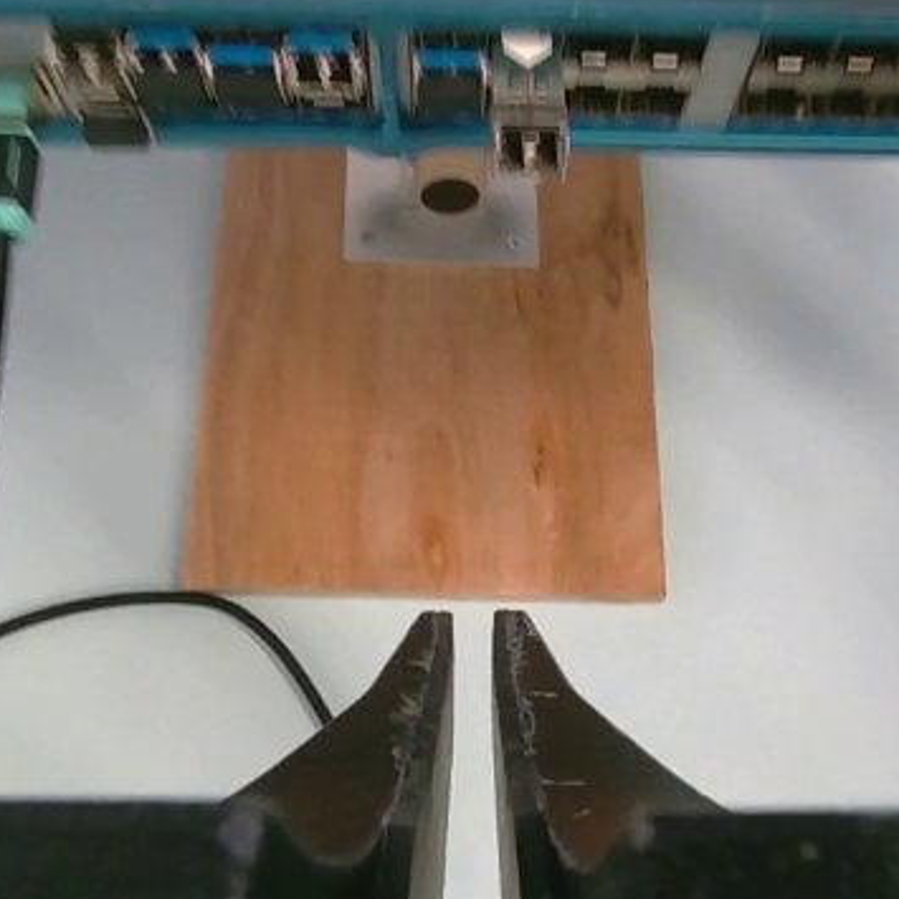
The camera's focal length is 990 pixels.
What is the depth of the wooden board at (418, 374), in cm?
48.5
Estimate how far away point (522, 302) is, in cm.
49.9
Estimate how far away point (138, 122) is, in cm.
19.7
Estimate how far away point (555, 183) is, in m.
0.521
